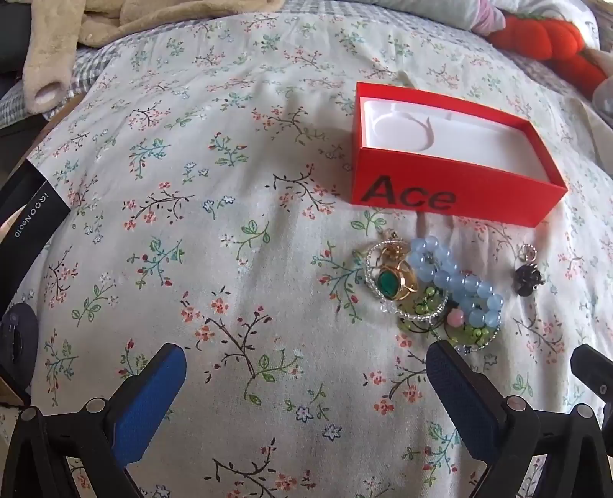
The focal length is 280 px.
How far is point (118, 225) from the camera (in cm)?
18.6
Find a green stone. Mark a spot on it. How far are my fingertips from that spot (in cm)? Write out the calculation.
Where the fingertips would meet: at (306, 330), depth ≈ 13.1 cm
Green stone: at (388, 282), depth ≈ 17.0 cm
Ahead = object depth - fingertip depth = 17.0 - 13.1 = 3.9 cm
Right of the fingertips ≈ 5.1 cm
Down from the fingertips ≈ -1.9 cm
Distance = √(ahead² + right² + down²) = √(3.9² + 5.1² + (-1.9)²) = 6.7 cm
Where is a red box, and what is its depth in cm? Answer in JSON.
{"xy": [464, 184], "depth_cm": 17.0}
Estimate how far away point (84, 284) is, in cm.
16.1
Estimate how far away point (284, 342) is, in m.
0.154
